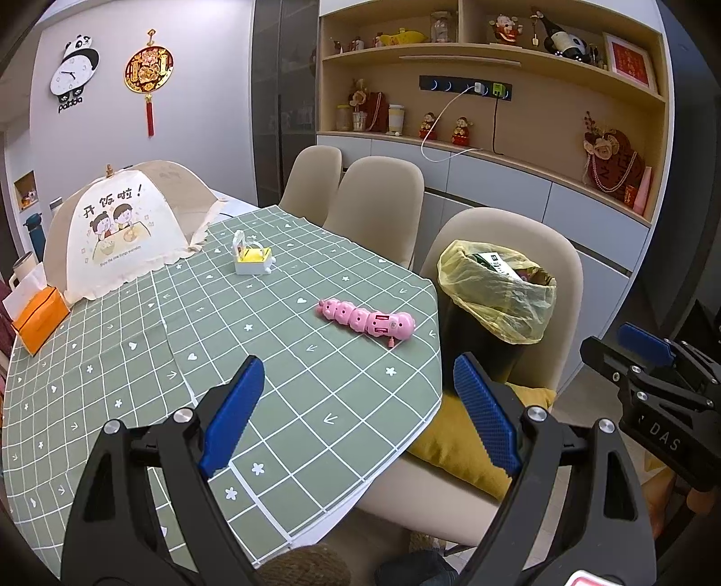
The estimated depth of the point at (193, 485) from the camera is 4.5 centimeters.
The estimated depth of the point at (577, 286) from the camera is 47.5 centimeters.
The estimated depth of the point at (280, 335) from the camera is 38.7 centimeters.
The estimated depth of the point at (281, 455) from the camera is 24.1 centimeters.
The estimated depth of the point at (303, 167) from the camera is 144.1 centimeters.
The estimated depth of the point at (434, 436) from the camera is 49.3 centimeters.
